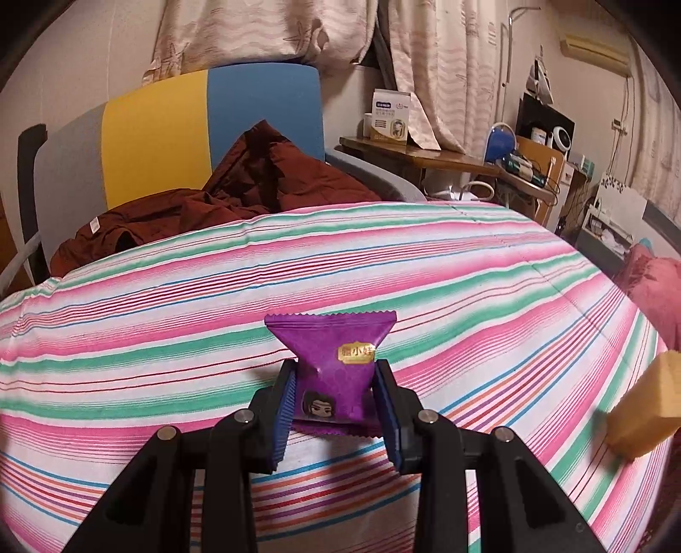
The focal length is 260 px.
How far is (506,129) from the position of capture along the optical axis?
3.978ft

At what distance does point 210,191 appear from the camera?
55.5 cm

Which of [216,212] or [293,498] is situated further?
[216,212]

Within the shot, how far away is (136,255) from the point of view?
250 millimetres

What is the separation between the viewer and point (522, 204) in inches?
53.59

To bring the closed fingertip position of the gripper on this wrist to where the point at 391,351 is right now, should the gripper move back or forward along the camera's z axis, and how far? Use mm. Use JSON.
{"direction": "forward", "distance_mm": 40}

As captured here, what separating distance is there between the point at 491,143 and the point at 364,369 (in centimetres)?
179.6

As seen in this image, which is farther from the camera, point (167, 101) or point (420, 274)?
point (167, 101)

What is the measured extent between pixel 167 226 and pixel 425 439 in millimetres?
773

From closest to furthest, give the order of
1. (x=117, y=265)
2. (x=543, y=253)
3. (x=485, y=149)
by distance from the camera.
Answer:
(x=117, y=265), (x=543, y=253), (x=485, y=149)

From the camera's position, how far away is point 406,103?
0.80 meters

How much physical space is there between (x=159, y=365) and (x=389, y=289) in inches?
7.48

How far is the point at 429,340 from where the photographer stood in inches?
6.98

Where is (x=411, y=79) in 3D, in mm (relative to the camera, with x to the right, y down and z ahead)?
(331, -931, 792)

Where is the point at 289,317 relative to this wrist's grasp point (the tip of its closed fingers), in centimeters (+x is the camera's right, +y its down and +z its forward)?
(-2.1, -2.7, -1.3)

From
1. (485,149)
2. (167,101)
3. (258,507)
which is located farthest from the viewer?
(485,149)

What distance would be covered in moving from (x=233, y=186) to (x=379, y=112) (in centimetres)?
67.0

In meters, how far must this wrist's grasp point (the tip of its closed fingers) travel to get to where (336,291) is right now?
0.10

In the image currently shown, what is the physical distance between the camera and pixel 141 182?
0.59m

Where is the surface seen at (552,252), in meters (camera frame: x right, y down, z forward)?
(0.365, -0.075, 0.318)

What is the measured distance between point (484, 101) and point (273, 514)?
1.73 meters

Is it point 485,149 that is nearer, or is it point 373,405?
point 373,405

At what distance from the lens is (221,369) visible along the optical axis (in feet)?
0.49

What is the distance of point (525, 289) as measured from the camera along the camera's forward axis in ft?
0.76

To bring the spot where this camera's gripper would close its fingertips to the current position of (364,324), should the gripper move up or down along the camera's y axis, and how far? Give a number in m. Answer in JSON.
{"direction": "up", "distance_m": 0.025}

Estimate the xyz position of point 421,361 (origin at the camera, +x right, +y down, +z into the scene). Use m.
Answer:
(0.058, 0.043, 0.162)

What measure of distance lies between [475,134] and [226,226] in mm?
1469
